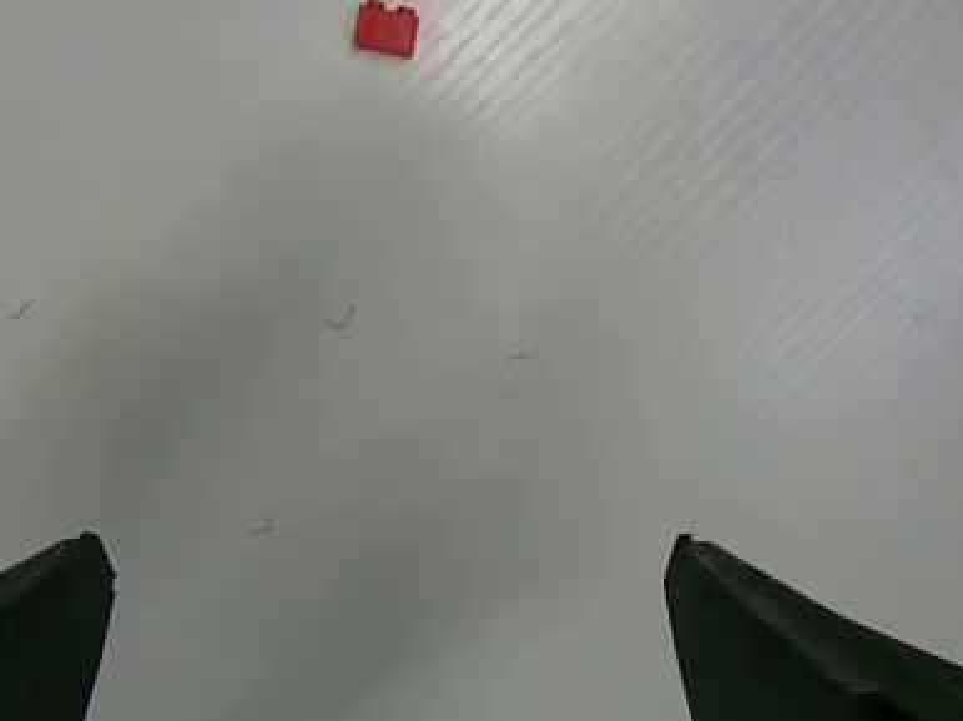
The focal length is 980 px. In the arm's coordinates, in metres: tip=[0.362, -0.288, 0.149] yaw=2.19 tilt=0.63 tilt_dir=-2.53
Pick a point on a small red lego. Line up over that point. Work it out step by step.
Small red lego: pixel (387, 28)
Spot straight below the gripper: (400, 390)
Gap right in the image ≈ -0.002 m
Gap up in the image ≈ 0.097 m
Image right, in the arm's axes = (cos(yaw), sin(yaw)) = (cos(2.19), sin(2.19)) = (-0.580, 0.814)
Image up, in the arm's axes = (-sin(yaw), cos(yaw)) = (-0.814, -0.580)
Move = gap right * image right + gap up * image up = -0.002 * (-0.580, 0.814) + 0.097 * (-0.814, -0.580) = (-0.078, -0.058) m
New position = tip + move = (0.362, -0.288) + (-0.078, -0.058) = (0.284, -0.346) m
Length of the move = sqrt((-0.078)^2 + (-0.058)^2) = 0.097 m
Lined up before moving (within 0.02 m)? 0.097 >= 0.02, so no
